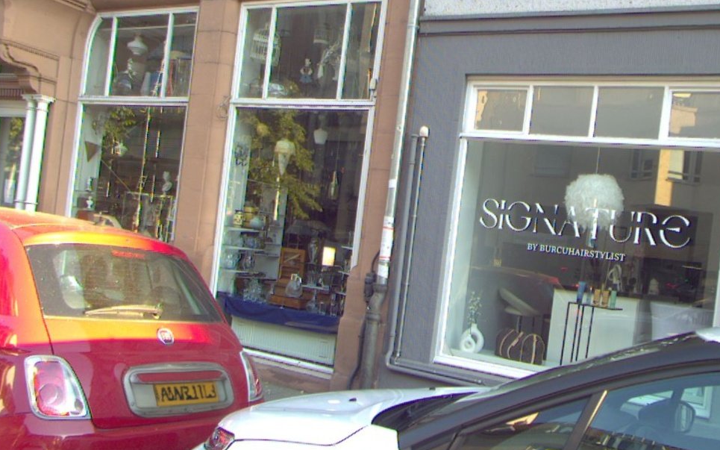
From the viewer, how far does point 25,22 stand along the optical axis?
358 inches

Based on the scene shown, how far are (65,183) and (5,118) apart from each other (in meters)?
1.57

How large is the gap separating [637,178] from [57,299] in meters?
9.12

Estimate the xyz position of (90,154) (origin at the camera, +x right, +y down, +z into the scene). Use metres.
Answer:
(-3.43, -0.85, 9.87)

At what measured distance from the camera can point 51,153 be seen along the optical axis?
9500 mm

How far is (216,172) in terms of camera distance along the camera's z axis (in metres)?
8.27

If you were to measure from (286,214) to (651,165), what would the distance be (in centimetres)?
469

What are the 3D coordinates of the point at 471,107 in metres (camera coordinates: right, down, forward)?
(1.03, -1.03, 6.67)

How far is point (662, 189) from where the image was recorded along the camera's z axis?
34.9ft

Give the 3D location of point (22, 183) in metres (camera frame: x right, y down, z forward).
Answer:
(-4.74, -0.55, 10.91)

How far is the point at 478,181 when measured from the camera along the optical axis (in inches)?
277

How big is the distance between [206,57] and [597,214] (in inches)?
184

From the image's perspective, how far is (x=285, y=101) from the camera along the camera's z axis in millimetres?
7958

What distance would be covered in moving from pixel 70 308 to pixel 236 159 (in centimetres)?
520

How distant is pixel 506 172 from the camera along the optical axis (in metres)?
7.99

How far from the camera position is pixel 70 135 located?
379 inches

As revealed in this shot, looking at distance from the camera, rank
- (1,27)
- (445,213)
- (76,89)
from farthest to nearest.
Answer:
(76,89) > (1,27) > (445,213)

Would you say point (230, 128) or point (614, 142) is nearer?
point (614, 142)

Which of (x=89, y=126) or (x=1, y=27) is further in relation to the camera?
(x=89, y=126)

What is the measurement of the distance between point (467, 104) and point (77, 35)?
5.52m

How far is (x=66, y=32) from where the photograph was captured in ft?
31.3

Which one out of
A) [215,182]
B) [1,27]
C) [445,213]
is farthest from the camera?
[1,27]

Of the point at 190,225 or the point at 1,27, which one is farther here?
the point at 1,27
